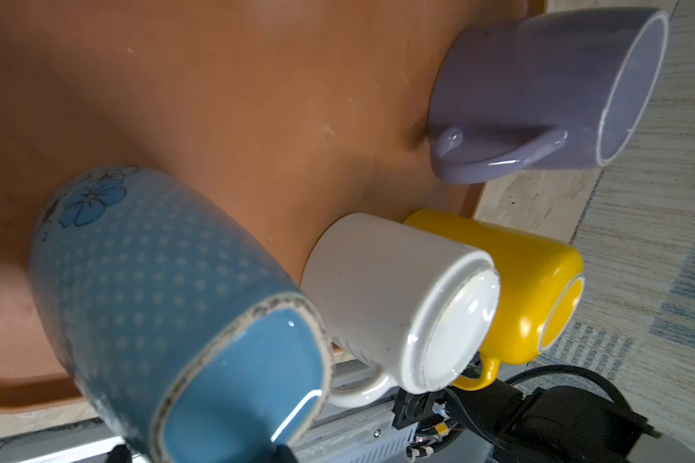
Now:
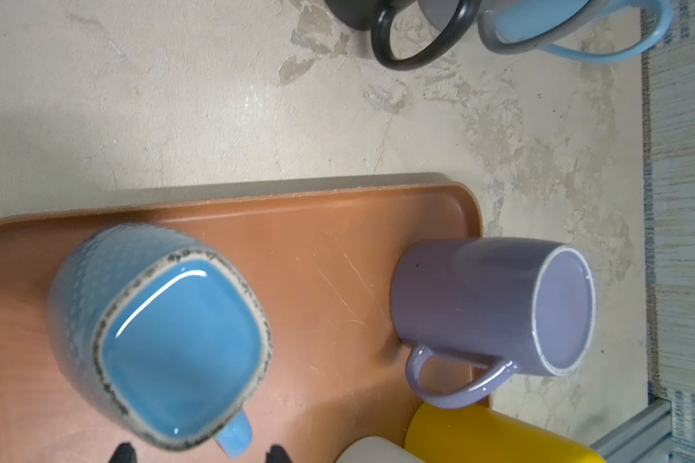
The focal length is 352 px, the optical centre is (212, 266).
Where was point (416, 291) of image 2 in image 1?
[475, 63]
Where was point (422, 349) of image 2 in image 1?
[455, 134]
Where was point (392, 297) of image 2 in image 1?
[441, 73]
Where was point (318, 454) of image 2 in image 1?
[322, 206]
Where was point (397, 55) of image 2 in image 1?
out of view
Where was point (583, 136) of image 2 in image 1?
hidden
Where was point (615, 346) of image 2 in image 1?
hidden
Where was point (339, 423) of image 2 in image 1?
[350, 183]
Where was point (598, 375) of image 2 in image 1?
hidden
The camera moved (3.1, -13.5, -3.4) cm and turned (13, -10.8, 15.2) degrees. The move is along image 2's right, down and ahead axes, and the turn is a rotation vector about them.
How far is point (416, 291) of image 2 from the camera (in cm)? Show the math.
Match in image 1: (475, 63)
Lens distortion: small, but non-square pixels can throw off triangulation
Depth by eye ≈ 25.4 cm
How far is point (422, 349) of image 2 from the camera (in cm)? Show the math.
Match in image 1: (455, 134)
Lens distortion: small, but non-square pixels can throw off triangulation
Depth by eye ≈ 25.8 cm
